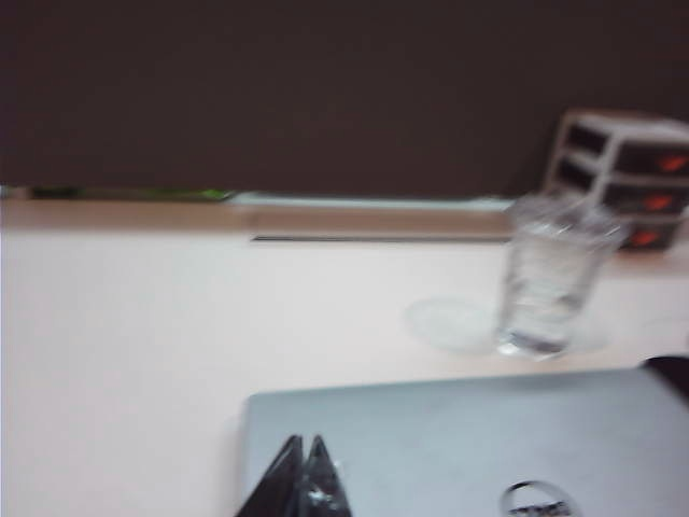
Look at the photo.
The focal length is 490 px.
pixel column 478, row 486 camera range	281 mm
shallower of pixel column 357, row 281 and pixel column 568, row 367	Pixel column 568, row 367
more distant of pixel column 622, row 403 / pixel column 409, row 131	Pixel column 409, row 131
